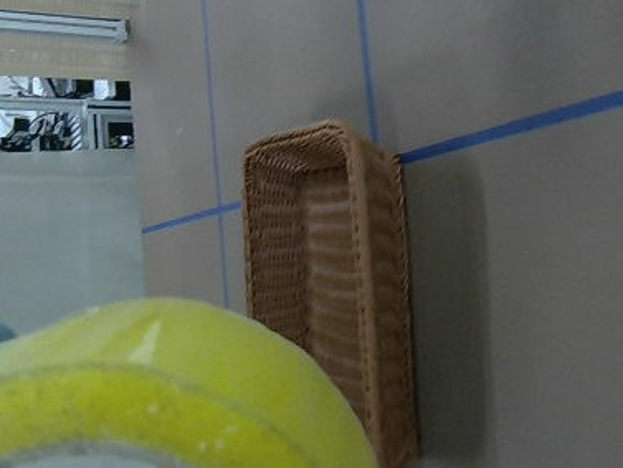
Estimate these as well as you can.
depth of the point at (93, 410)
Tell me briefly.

Depth: 114 millimetres.

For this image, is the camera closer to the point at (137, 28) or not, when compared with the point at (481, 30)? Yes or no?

No.

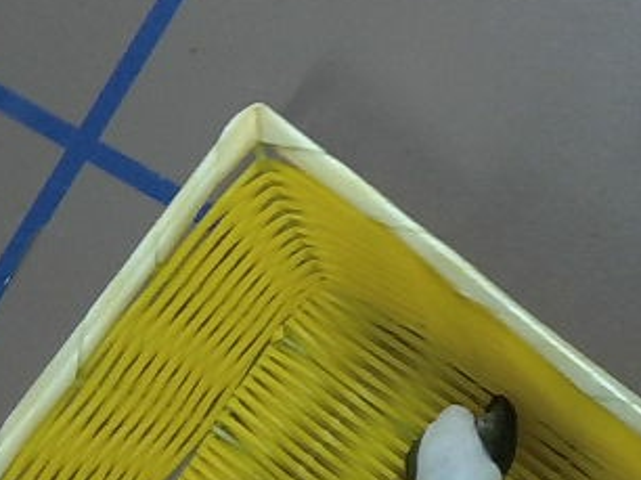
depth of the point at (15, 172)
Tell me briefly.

Depth: 420 millimetres.

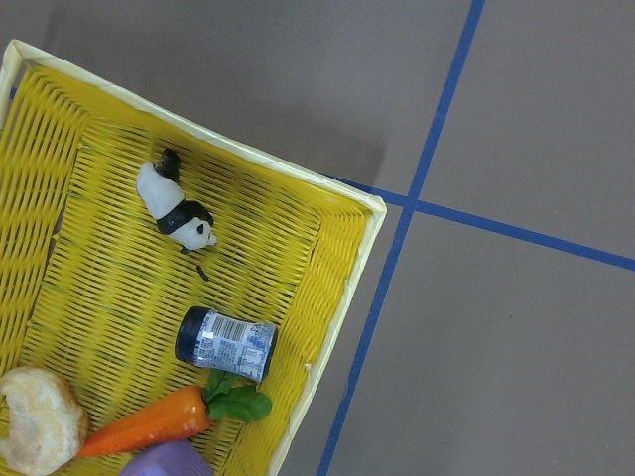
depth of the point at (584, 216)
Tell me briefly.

Depth: 414 millimetres.

